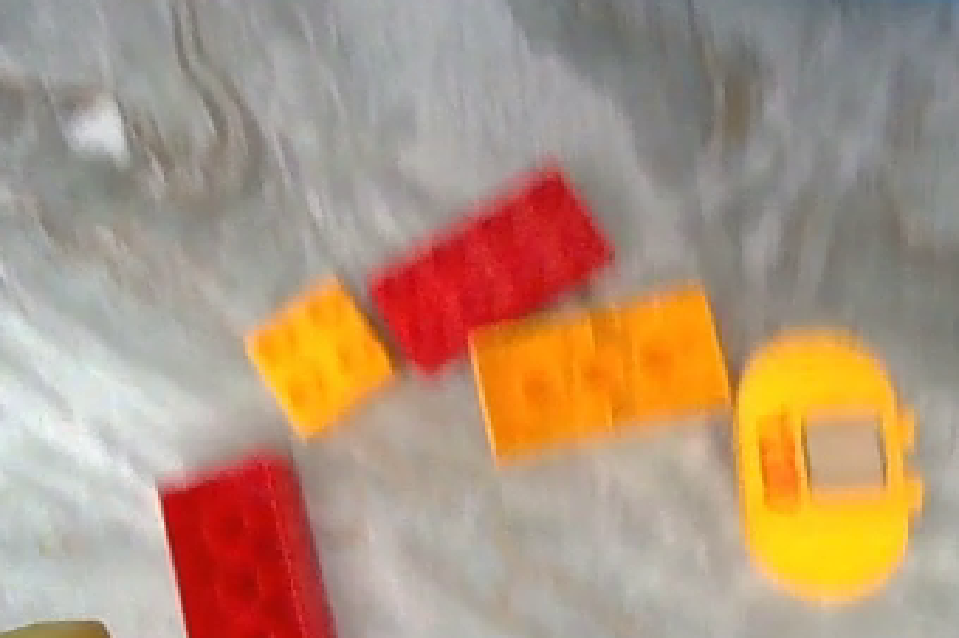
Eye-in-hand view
Prompt: Am I right that the red lego at (537, 244) is wider than 5.4 centimetres?
[A] Yes
[B] No
Response: [B] No

Prompt: Need to know how long the red lego at (537, 244) is before moving on.
[A] 10.5 centimetres
[B] 6.3 centimetres
Response: [B] 6.3 centimetres

Prompt: Let me know the depth of the red lego at (537, 244).
[A] 15.6 centimetres
[B] 30.3 centimetres
[C] 8.1 centimetres
[D] 58.8 centimetres
Response: [B] 30.3 centimetres

